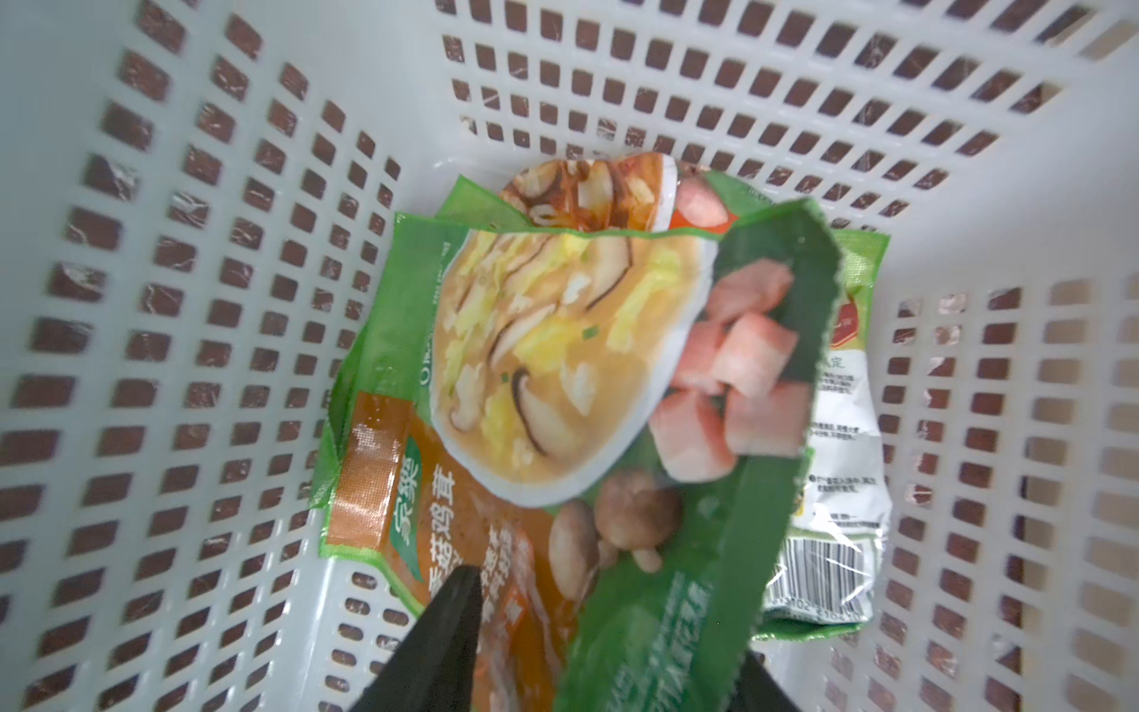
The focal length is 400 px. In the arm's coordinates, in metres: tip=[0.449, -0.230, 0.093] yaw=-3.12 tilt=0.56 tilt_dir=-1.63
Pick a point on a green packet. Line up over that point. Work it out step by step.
Green packet: pixel (611, 480)
Going straight down, the gripper lands at: (569, 579)
Error right in the image ≈ 0.007 m
Error up in the image ≈ 0.026 m
Image right, in the arm's axes = (cos(yaw), sin(yaw)) = (cos(-3.12), sin(-3.12)) = (-1.000, -0.022)
Image up, in the arm's axes = (-sin(yaw), cos(yaw)) = (0.022, -1.000)
Move = error right × image right + error up × image up = 0.007 × (-1.000, -0.022) + 0.026 × (0.022, -1.000) = (-0.006, -0.026) m
New position = tip + move = (0.449, -0.230) + (-0.006, -0.026) = (0.443, -0.256) m
Distance to move = √((-0.006)² + (-0.026)²) = 0.027 m
Already lined up (within 0.02 m)? 0.027 ≥ 0.02, so no
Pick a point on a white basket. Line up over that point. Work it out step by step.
White basket: pixel (180, 324)
Going straight down, the gripper lands at: (569, 579)
Error right in the image ≈ -0.086 m
Error up in the image ≈ 0.056 m
Image right, in the arm's axes = (cos(yaw), sin(yaw)) = (cos(-3.12), sin(-3.12)) = (-1.000, -0.022)
Image up, in the arm's axes = (-sin(yaw), cos(yaw)) = (0.022, -1.000)
Move = error right × image right + error up × image up = -0.086 × (-1.000, -0.022) + 0.056 × (0.022, -1.000) = (0.087, -0.054) m
New position = tip + move = (0.449, -0.230) + (0.087, -0.054) = (0.536, -0.284) m
Distance to move = √(0.087² + (-0.054)²) = 0.102 m
Already lined up (within 0.02 m)? 0.102 ≥ 0.02, so no
